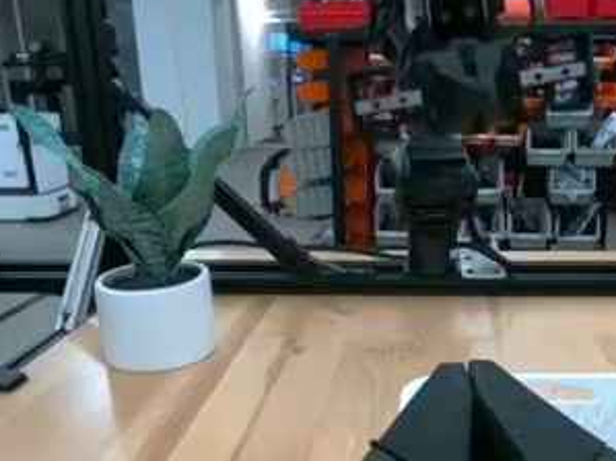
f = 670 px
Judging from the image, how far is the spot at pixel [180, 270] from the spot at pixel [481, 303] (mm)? Looks like 310 mm.
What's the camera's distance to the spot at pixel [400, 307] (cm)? Roughly 70.6 cm.
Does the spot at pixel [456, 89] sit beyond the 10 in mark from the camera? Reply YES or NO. YES
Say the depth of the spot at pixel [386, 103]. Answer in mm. I'd estimate 516 mm.
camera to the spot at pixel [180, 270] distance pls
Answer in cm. Roughly 63.4 cm from the viewpoint.
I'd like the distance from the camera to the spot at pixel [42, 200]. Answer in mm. The camera is 3841 mm from the spot at pixel [42, 200].
